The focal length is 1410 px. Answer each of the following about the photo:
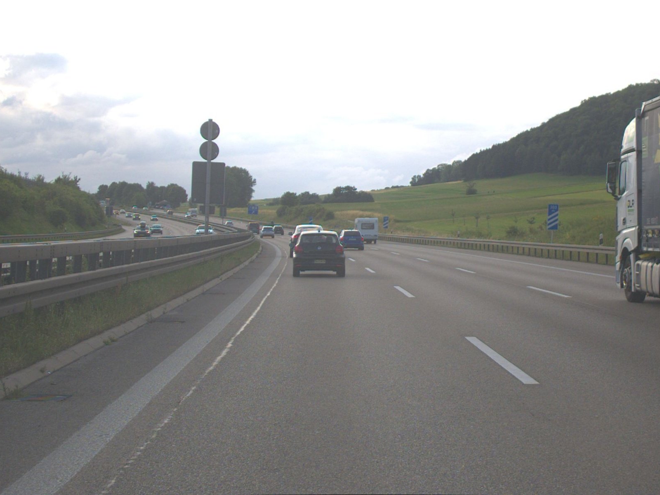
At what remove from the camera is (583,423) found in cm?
1122

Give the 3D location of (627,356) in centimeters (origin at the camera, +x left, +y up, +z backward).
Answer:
(-365, -132, -1728)

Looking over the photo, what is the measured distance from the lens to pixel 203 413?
38.6 ft

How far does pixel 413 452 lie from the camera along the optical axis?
9.89 metres

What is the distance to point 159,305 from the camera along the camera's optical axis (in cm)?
2424

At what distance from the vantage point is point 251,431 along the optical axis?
1073 cm

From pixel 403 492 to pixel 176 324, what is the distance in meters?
14.0

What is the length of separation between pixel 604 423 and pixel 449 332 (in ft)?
32.0

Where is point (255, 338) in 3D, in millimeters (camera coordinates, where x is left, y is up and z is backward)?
(1024, -1251, -19530)

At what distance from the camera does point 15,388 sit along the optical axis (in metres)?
12.4

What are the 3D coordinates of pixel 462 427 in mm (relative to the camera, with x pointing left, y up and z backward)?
(-1031, -1391, -10981)

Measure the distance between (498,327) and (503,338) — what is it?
2.39m

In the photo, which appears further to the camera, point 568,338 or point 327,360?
point 568,338

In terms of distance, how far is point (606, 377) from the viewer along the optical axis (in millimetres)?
14595

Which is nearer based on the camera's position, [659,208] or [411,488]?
[411,488]

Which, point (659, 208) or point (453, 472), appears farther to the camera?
point (659, 208)

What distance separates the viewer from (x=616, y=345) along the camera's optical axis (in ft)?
61.9

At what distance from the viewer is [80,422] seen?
11.2 meters

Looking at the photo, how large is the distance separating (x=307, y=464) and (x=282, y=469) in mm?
219

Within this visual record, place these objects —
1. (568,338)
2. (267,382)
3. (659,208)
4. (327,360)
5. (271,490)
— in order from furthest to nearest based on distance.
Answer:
(659,208), (568,338), (327,360), (267,382), (271,490)

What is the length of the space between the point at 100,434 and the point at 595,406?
4454mm

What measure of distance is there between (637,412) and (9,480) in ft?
18.6

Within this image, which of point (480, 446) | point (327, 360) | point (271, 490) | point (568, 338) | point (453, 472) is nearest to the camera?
point (271, 490)
